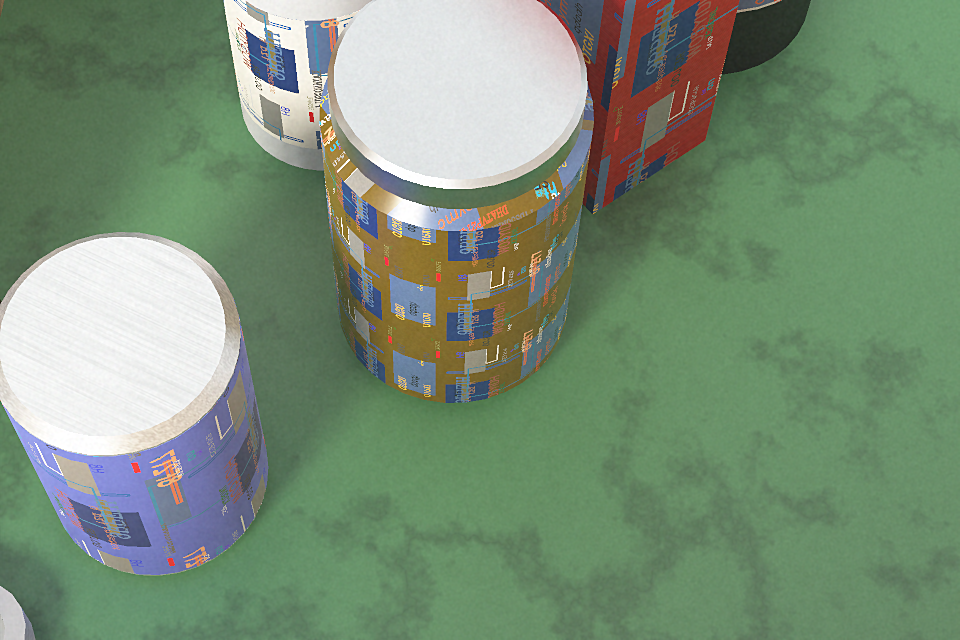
The jar at pixel (454,189) sits 20.2 inches from the camera.
The can at pixel (135,400) sits 20.3 inches from the camera.
The point at (3,274) sits 26.0 inches from the camera.
The point at (431,335) sits 23.2 inches from the camera.
